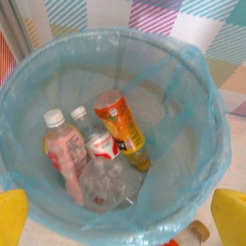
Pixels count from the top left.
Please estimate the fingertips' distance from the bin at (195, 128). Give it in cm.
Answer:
21.0
